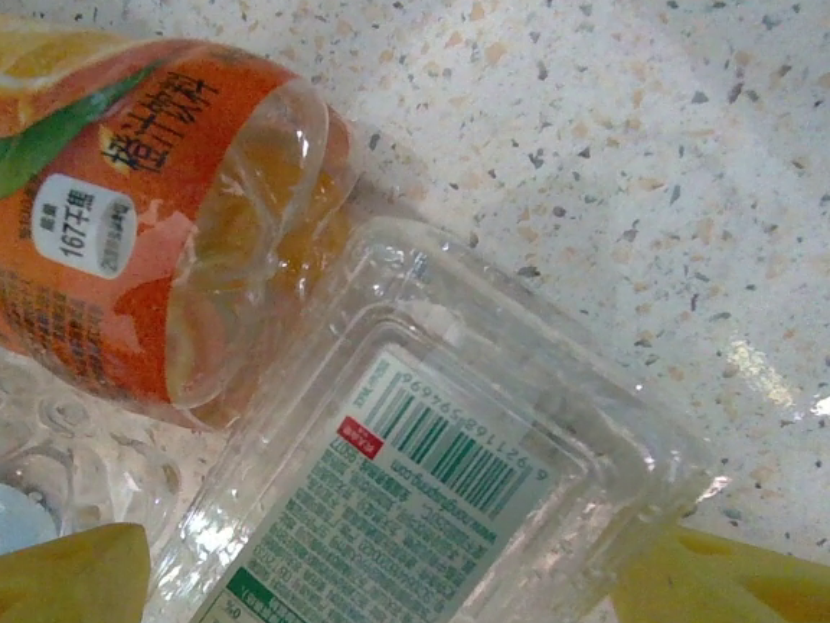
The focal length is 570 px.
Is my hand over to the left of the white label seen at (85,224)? No.
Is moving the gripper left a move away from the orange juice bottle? No.
